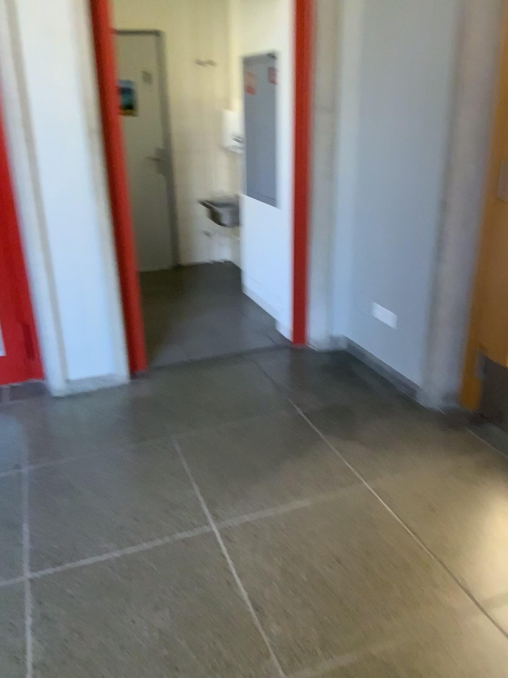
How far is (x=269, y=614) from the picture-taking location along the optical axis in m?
1.87

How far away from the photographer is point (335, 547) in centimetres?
213

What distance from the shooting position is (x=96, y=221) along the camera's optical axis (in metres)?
3.15

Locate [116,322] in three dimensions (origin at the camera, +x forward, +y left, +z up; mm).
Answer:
(3375, 785, 97)

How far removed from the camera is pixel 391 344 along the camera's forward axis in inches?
129

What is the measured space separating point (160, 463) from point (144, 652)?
3.18 feet

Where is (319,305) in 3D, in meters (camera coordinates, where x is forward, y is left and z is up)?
(3.79, -0.42, 0.22)

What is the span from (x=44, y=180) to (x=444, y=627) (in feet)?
8.44

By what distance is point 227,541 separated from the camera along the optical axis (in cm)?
217

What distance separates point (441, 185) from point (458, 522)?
147 centimetres

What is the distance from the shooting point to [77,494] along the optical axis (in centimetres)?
244

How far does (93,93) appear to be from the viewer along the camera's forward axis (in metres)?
2.96

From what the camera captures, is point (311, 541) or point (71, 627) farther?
point (311, 541)

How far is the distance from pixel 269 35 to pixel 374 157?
1164 millimetres

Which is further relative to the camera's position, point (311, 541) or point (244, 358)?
point (244, 358)

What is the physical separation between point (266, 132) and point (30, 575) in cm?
297

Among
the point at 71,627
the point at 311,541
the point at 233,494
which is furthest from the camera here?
the point at 233,494

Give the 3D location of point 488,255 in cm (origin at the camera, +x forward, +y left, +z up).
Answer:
(269, -107, 38)

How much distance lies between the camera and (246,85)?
405 cm

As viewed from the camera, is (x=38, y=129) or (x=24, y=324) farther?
(x=24, y=324)

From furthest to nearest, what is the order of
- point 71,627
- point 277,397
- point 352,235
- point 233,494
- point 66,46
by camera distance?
point 352,235, point 277,397, point 66,46, point 233,494, point 71,627

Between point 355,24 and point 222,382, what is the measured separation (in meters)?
2.05

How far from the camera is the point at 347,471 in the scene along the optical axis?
2.55m
